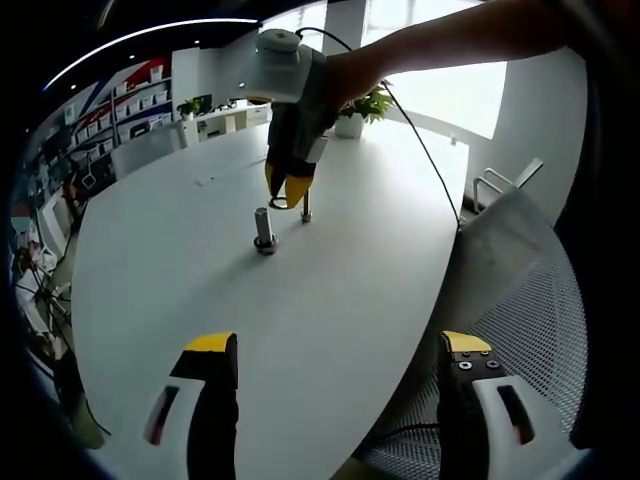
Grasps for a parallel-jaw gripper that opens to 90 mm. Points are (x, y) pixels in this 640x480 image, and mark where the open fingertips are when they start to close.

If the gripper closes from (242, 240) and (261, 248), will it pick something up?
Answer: No

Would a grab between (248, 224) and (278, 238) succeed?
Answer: Yes

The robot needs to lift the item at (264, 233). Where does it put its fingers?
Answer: [[251, 232], [275, 226]]

